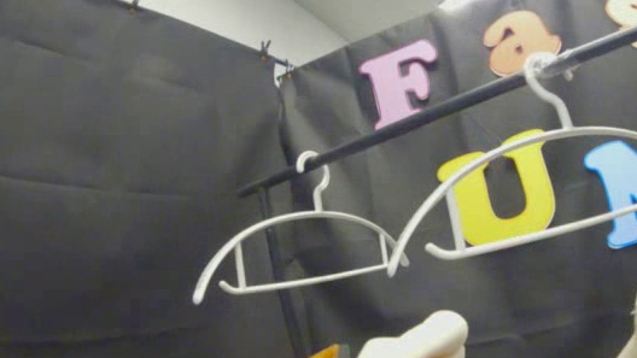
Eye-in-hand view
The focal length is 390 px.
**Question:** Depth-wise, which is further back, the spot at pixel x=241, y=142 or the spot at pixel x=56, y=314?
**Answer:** the spot at pixel x=241, y=142

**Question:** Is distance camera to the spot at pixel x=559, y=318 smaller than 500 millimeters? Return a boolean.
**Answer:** false

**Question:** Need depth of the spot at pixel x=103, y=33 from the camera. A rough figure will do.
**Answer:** around 1001 millimeters

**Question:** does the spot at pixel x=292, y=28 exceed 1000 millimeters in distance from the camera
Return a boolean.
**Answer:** true

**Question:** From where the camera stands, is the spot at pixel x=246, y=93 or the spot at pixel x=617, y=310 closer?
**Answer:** the spot at pixel x=617, y=310

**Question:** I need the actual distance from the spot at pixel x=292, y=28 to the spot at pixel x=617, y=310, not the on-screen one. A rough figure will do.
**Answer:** around 2498 millimeters

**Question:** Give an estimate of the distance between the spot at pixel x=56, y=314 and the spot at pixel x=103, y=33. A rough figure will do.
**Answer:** around 922 millimeters

